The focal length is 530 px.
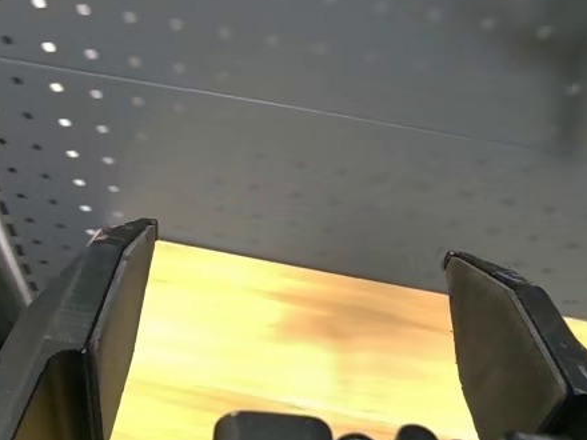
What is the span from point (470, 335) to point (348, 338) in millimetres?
217

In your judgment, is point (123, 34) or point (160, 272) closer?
point (123, 34)

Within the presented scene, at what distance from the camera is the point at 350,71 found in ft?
0.828

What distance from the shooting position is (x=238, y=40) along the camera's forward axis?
0.249 m

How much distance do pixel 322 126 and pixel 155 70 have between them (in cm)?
9.1

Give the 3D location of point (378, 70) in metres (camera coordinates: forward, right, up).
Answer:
(0.250, 0.040, 0.071)

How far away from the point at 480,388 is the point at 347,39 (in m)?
0.181

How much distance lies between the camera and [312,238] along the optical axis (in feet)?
1.096

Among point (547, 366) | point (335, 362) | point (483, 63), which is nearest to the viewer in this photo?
point (547, 366)

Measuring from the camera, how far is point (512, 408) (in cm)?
9.2

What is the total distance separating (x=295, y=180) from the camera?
303 mm

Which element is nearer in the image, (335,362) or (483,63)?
(483,63)

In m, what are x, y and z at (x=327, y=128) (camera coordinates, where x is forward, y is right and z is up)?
(0.277, 0.017, 0.048)

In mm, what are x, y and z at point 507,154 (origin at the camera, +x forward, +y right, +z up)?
(273, 110, 34)

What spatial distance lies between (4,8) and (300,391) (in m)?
0.258

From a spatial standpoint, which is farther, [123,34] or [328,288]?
[328,288]

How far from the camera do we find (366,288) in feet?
1.149

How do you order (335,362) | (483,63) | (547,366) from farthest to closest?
(335,362) > (483,63) > (547,366)

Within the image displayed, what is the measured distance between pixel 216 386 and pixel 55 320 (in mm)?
228

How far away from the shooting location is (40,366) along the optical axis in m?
0.077

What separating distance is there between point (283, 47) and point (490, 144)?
0.382 ft

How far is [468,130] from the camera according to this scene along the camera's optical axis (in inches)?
10.48

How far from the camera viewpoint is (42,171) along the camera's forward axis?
1.073 ft
